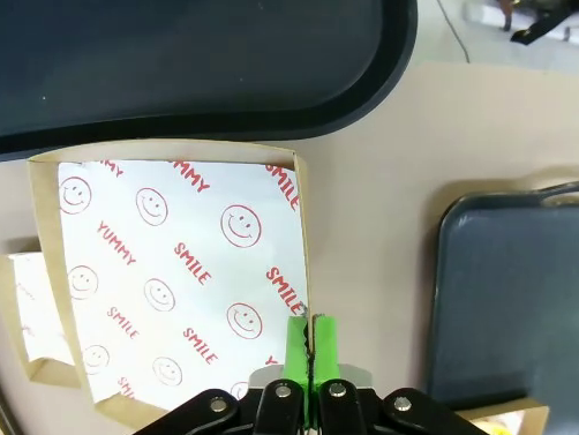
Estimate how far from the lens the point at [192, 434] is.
3.4in
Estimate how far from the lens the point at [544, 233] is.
12.9in
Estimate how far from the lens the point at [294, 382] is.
4.1in
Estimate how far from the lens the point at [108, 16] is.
11.4in
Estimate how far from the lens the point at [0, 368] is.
15.5in
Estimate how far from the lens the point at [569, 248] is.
13.0in
